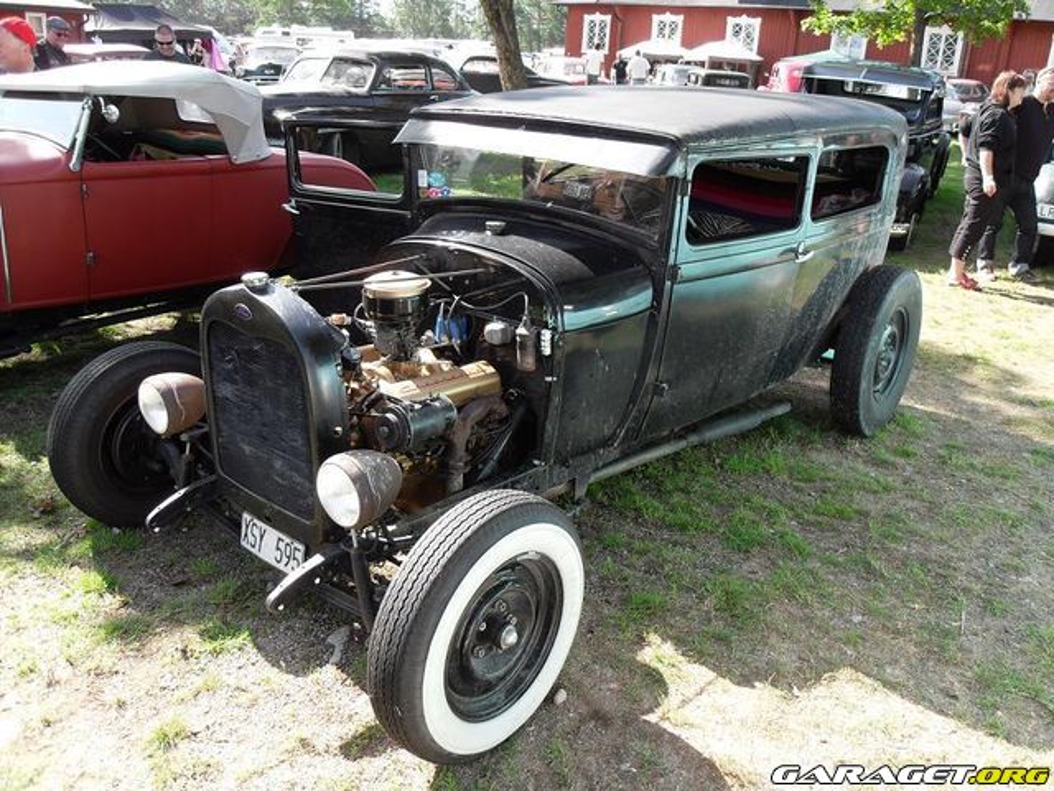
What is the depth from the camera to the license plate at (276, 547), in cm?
230.5
